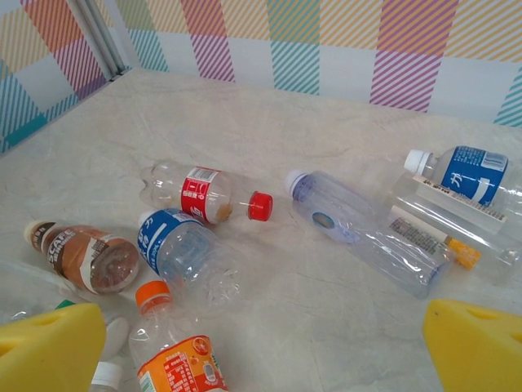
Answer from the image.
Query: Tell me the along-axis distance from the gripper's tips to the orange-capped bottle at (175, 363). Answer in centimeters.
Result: 8.5 cm
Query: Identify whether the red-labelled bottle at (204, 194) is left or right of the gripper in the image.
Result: Left
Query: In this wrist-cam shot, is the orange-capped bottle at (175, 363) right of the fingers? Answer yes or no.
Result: No
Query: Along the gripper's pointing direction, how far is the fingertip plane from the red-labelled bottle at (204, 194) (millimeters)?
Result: 240 mm
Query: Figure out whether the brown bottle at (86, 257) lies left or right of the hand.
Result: Left
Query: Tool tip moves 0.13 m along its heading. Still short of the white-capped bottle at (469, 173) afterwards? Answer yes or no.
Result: Yes
